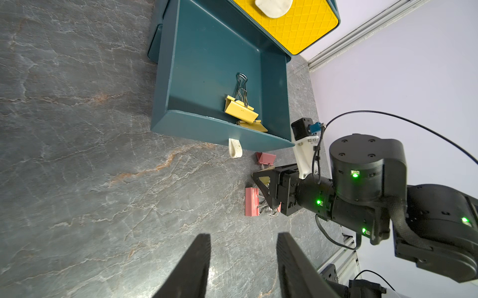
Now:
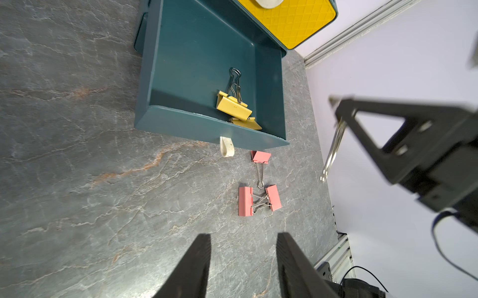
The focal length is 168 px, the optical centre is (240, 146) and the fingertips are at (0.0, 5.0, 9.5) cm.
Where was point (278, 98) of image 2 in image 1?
[284, 101]
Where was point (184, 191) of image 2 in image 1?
[193, 191]
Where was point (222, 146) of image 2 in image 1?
[230, 147]
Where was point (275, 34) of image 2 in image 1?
[280, 41]
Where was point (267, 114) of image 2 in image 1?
[273, 117]
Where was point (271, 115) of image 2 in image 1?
[276, 118]
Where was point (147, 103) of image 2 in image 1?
[165, 108]
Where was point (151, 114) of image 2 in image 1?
[168, 118]
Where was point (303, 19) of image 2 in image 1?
[307, 26]
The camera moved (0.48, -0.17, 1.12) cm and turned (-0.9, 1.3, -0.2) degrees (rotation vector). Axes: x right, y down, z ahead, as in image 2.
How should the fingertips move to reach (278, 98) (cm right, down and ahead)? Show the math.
Same point in image 1: (284, 101)
Lens distortion: small
Without the rotation = (284, 101) rotated by (0.9, -1.3, 0.2) degrees = (280, 99)
Disparity in x = 280 - 278 = 2 px, too small to triangulate
Estimated depth ≈ 26.3 cm
Right of the camera ≈ 5.9 cm
Down from the camera ≈ -7.1 cm
From the fingertips = (right, down, depth) - fingertips = (5.9, -7.1, 26.3) - (0.0, 5.0, 9.5) = (5.9, -12.1, 16.8) cm
Between the fingers? no
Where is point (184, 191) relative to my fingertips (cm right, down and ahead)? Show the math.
Same point in image 1: (193, 191)
Lens distortion: small
Without the rotation = (193, 191) rotated by (0.9, -1.3, 0.2) degrees = (189, 188)
Disparity in x = 189 - 184 = 5 px, too small to triangulate
Estimated depth ≈ 26.1 cm
Right of the camera ≈ -8.8 cm
Down from the camera ≈ 6.6 cm
From the fingertips = (right, down, depth) - fingertips = (-8.8, 6.6, 26.1) - (0.0, 5.0, 9.5) = (-8.8, 1.6, 16.6) cm
Between the fingers? no
